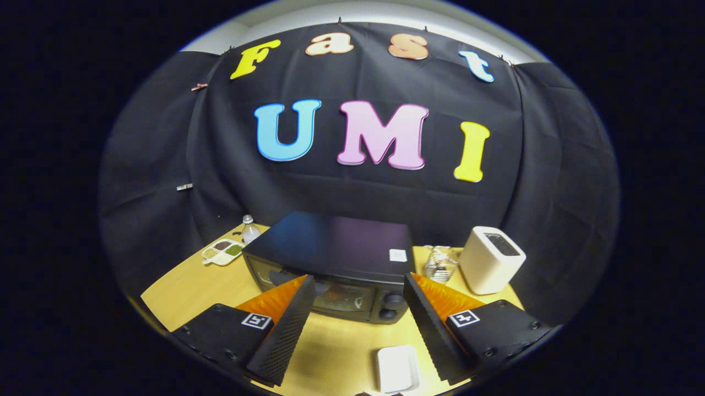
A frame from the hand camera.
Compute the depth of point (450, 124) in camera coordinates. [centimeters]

63.0

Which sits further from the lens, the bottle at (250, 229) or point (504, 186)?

point (504, 186)

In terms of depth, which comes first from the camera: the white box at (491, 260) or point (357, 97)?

white box at (491, 260)

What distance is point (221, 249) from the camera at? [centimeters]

51.5

